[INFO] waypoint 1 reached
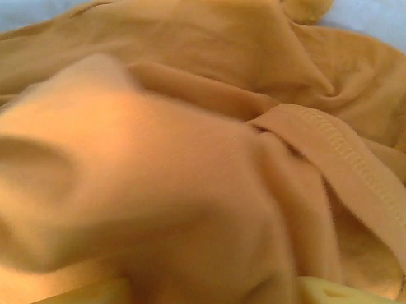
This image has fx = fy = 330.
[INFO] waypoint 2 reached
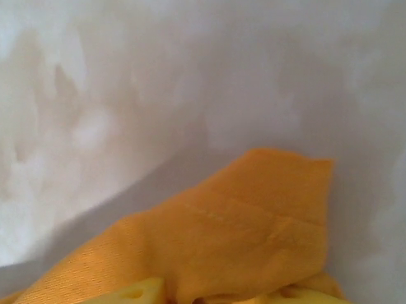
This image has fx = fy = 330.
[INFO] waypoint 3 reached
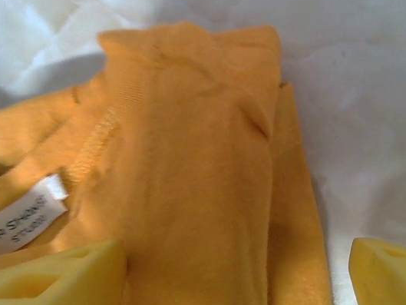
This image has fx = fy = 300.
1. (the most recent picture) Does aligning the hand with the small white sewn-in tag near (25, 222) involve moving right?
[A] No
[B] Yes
[A] No
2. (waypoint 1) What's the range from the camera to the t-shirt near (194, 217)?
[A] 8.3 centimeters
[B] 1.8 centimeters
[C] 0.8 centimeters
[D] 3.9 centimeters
[A] 8.3 centimeters
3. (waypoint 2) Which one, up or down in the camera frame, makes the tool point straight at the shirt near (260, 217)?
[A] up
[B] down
[A] up
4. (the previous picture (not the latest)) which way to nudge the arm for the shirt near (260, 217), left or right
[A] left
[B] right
[B] right
